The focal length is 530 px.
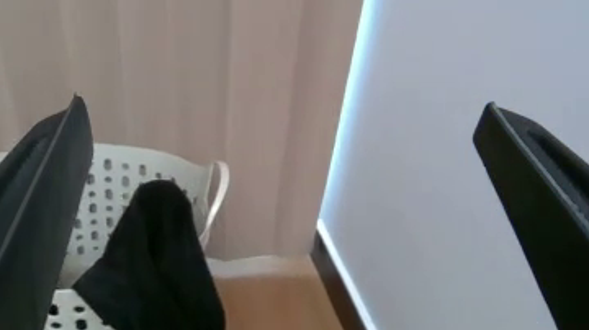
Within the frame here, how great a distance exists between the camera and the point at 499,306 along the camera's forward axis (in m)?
0.662

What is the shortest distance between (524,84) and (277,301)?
72.0 centimetres

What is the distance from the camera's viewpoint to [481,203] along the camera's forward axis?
0.685m

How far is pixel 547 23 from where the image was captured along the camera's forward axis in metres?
0.569

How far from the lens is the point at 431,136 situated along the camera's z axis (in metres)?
0.782

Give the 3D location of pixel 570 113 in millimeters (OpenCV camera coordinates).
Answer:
(268, -51, 548)

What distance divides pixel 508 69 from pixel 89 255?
855 millimetres

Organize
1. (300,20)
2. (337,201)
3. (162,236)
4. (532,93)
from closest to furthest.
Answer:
(532,93) < (162,236) < (300,20) < (337,201)

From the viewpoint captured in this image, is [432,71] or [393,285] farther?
[393,285]

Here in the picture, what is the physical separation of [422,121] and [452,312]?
268 mm

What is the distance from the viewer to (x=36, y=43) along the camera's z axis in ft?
2.686

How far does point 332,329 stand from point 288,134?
407 mm

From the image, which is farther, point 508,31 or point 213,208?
point 213,208

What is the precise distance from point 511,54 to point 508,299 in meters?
0.281

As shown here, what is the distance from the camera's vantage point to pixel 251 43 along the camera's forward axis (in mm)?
900

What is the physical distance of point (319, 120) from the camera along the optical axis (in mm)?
1026

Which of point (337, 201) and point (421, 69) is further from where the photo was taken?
point (337, 201)

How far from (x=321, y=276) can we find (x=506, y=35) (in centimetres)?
73.1

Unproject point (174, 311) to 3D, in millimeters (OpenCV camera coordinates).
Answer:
(-152, 185, 677)

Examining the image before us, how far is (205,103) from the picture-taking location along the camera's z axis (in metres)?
0.952

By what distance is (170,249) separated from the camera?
27.61 inches

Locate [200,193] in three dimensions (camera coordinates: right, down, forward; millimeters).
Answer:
(-164, 50, 936)

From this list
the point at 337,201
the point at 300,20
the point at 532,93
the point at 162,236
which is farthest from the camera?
the point at 337,201
